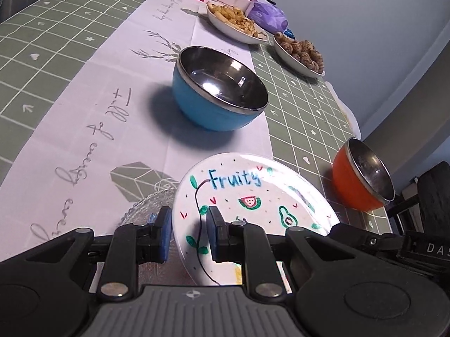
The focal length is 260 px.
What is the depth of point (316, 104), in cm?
58.9
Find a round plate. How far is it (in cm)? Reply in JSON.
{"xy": [296, 65], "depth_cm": 63.4}
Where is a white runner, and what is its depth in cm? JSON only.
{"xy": [115, 124], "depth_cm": 28.7}
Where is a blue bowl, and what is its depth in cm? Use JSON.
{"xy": [237, 95], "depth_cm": 35.2}
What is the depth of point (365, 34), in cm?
100.6
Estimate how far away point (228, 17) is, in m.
0.612
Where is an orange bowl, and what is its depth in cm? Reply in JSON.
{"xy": [363, 183], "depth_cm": 31.3}
